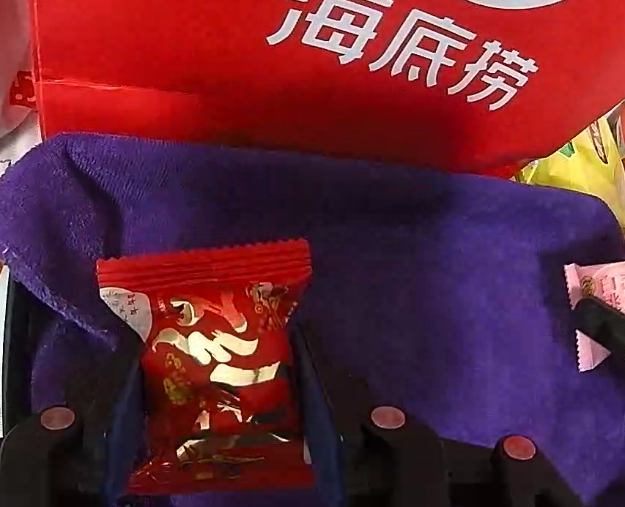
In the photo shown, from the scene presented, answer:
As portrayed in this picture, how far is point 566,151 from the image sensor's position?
244mm

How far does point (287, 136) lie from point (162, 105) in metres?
0.05

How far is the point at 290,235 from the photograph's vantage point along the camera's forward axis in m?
0.17

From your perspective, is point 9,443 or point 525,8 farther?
point 525,8

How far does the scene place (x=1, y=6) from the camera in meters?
0.11

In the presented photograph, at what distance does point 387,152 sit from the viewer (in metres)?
0.17

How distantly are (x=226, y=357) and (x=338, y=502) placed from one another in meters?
0.04

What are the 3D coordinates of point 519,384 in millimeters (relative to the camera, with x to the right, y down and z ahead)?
(106, 66, 203)

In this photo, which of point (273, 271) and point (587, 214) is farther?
point (587, 214)

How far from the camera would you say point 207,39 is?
11.0 centimetres

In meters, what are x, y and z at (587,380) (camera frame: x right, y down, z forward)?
(0.168, 0.077, 0.226)

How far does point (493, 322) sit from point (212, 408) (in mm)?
161

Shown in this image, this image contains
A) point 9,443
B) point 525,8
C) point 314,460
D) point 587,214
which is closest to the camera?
point 9,443

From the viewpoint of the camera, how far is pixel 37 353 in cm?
9.9

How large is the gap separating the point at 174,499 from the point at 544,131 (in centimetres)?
19.8

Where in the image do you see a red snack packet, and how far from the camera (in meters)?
(217, 369), 0.095 meters

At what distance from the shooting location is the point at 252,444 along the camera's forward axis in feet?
0.30

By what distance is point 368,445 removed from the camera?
0.249ft
